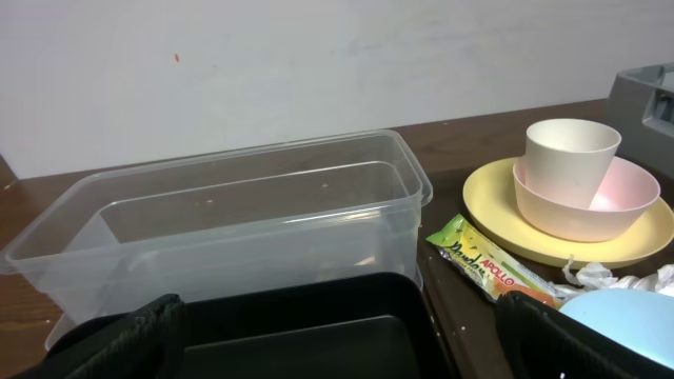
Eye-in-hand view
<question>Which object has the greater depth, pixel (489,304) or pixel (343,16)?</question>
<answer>pixel (343,16)</answer>
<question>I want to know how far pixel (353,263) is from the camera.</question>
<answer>approximately 26.8 centimetres</answer>
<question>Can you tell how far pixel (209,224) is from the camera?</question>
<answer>approximately 38.7 centimetres</answer>
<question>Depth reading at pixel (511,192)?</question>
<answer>approximately 39.7 centimetres</answer>
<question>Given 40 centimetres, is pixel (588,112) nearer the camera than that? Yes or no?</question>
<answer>no</answer>
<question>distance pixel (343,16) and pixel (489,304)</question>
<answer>approximately 43.9 centimetres</answer>
